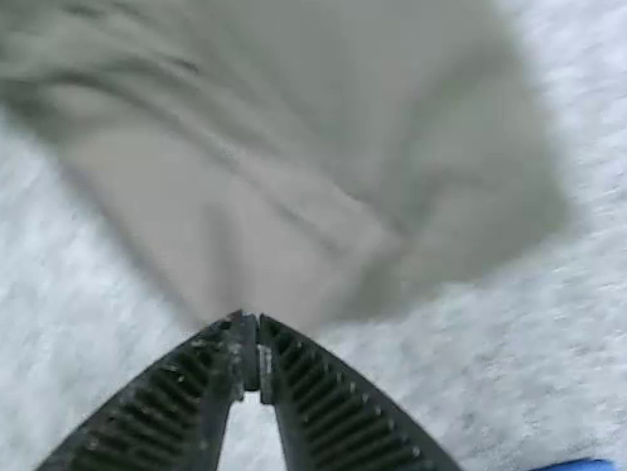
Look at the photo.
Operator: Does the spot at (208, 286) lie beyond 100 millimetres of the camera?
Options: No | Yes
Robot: Yes
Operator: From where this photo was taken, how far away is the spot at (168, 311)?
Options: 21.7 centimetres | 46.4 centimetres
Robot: 21.7 centimetres
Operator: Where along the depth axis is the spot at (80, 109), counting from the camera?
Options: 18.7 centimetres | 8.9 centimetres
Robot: 18.7 centimetres
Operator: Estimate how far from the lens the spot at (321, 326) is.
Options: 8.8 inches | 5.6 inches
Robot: 8.8 inches
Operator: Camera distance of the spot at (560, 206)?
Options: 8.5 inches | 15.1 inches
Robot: 8.5 inches
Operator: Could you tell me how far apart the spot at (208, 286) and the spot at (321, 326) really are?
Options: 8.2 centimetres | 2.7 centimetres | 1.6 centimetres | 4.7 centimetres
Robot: 4.7 centimetres
